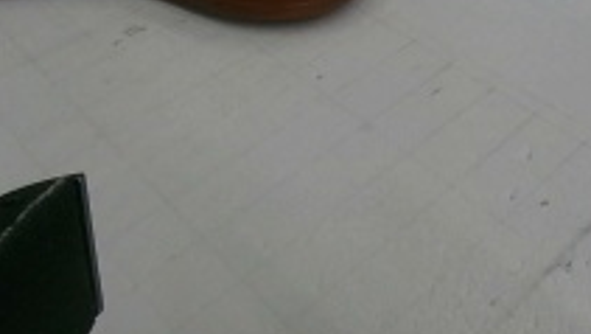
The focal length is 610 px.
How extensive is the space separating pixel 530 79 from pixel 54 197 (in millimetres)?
194

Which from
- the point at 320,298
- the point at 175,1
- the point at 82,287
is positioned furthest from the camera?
the point at 175,1

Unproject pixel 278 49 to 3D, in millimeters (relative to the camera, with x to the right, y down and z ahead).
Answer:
(-6, -47, 246)

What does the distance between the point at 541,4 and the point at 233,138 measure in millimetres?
148

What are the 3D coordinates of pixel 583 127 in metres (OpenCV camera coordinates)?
(0.102, -0.014, 0.211)

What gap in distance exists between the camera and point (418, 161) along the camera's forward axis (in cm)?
20.4

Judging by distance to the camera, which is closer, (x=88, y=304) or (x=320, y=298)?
(x=88, y=304)

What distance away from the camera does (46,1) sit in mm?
274

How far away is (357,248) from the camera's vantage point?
0.183 metres

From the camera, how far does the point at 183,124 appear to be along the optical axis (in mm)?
220

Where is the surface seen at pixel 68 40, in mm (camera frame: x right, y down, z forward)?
(-93, -52, 255)

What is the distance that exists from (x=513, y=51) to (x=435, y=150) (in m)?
0.064

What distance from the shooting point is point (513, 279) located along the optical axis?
0.174 m

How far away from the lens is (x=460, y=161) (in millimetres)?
204

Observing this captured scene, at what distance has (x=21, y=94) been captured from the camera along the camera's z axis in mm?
234

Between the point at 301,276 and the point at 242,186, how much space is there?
39 millimetres

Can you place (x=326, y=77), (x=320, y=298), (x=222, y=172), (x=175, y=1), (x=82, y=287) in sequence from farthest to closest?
(x=175, y=1) > (x=326, y=77) > (x=222, y=172) > (x=320, y=298) > (x=82, y=287)

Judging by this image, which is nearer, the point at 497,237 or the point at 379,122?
the point at 497,237

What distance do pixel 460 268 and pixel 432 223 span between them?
0.057 feet

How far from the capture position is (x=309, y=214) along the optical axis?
0.631 ft

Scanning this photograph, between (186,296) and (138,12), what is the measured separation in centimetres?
14.2

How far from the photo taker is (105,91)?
0.233 metres

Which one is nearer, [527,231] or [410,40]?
[527,231]
